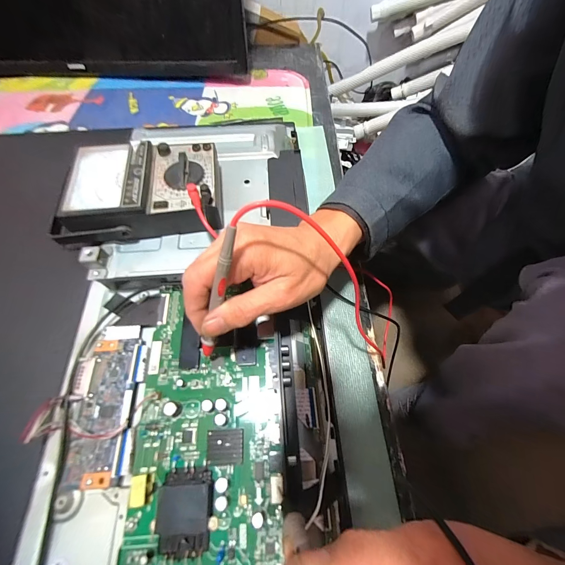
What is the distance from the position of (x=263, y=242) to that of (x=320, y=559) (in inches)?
6.88

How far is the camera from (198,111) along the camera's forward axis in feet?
1.653

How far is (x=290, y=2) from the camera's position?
67.0 centimetres

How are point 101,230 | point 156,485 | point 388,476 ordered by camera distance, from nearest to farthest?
point 156,485 → point 388,476 → point 101,230

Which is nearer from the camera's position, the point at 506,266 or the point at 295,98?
the point at 506,266

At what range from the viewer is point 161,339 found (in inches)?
10.72

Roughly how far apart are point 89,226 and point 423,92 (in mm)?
812

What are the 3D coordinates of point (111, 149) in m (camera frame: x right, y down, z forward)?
(-0.208, -0.161, 0.339)

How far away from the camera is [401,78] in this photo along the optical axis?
30.61 inches

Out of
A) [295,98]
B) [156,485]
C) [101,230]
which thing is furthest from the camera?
[295,98]

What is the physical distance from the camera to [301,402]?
25.6 cm

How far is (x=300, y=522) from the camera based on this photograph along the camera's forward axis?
6.58 inches

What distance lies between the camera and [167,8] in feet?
1.529

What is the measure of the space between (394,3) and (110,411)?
35.83 inches

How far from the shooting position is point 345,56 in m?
0.737

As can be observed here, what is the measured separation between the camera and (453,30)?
606 mm

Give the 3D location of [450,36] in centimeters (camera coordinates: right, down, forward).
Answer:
(36.8, -53.9, 61.2)

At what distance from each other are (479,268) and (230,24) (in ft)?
1.826

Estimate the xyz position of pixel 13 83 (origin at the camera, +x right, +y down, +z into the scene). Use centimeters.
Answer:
(-54.3, -40.3, 56.3)

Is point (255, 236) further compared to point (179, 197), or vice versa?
point (179, 197)

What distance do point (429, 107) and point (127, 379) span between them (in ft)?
1.285

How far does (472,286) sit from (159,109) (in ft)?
1.989
